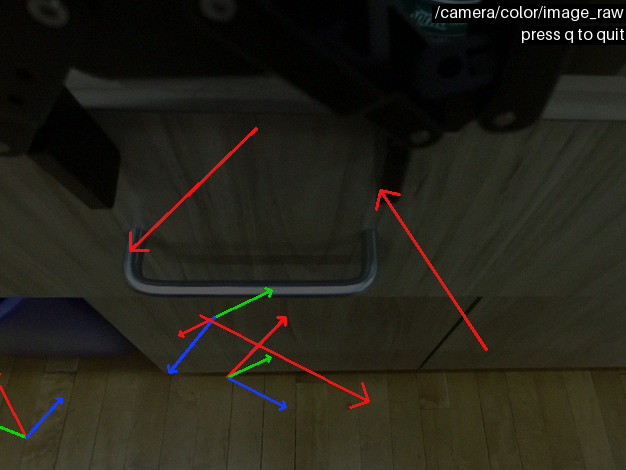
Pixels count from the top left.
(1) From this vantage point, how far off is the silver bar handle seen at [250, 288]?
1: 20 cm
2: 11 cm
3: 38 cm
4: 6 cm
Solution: 1: 20 cm
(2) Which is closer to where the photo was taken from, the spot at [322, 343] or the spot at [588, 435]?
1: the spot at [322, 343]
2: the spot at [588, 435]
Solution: 1: the spot at [322, 343]
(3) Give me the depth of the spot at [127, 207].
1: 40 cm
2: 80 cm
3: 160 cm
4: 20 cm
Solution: 4: 20 cm
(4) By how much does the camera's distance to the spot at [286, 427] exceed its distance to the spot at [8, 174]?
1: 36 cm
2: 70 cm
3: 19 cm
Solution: 2: 70 cm
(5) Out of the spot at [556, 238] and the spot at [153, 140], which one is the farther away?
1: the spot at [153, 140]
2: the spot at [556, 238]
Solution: 2: the spot at [556, 238]
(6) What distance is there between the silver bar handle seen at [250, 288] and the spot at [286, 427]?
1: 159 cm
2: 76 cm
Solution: 2: 76 cm
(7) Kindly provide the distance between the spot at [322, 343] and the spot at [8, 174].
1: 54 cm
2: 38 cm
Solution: 1: 54 cm
